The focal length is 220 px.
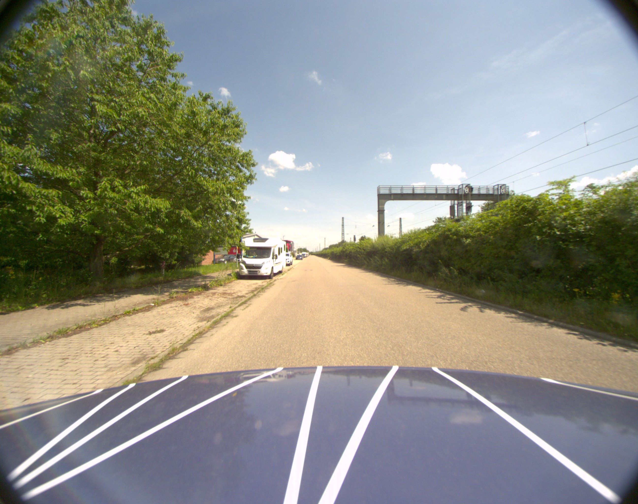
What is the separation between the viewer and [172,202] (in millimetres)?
8031

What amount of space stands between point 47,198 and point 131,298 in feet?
14.1

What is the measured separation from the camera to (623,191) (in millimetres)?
4612

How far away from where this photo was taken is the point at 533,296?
544cm

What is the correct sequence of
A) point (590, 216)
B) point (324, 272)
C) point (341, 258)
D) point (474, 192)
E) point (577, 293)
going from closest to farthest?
point (590, 216) → point (577, 293) → point (324, 272) → point (474, 192) → point (341, 258)

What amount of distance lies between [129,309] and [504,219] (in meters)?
11.8

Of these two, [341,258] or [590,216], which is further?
[341,258]

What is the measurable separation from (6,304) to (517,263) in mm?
14311

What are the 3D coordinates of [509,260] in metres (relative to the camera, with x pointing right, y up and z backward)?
(5.72, -0.20, -6.77)

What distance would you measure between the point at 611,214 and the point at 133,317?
11.8m

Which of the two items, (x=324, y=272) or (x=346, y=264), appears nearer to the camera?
(x=324, y=272)

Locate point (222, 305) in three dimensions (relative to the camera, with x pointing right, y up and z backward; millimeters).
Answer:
(-3305, -1734, -7604)

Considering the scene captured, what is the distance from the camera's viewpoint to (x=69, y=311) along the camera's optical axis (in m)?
6.18

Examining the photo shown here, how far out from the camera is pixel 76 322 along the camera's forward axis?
5307 mm

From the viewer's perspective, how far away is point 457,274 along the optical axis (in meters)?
8.86

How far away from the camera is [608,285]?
4.38 m

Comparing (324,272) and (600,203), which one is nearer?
(600,203)

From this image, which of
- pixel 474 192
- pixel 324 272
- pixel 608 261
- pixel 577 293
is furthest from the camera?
pixel 474 192

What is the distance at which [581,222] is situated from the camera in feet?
16.2

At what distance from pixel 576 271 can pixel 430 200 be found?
78.9 ft

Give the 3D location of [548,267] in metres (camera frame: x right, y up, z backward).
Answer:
(5.62, -0.33, -5.52)

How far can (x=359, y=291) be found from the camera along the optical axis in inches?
383

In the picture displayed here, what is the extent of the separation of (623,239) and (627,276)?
720 mm
